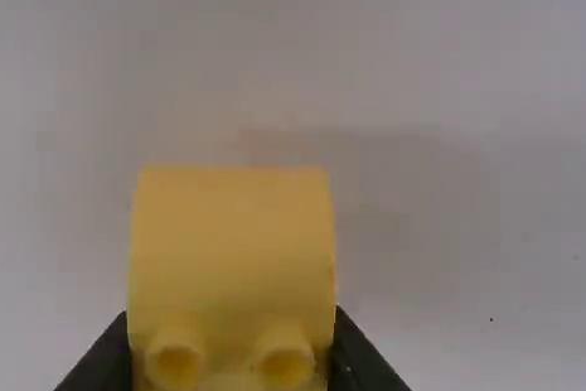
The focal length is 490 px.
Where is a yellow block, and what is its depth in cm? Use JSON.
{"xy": [233, 271], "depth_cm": 7.3}
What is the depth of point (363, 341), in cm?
7.7
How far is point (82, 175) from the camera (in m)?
0.107
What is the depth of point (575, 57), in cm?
9.6
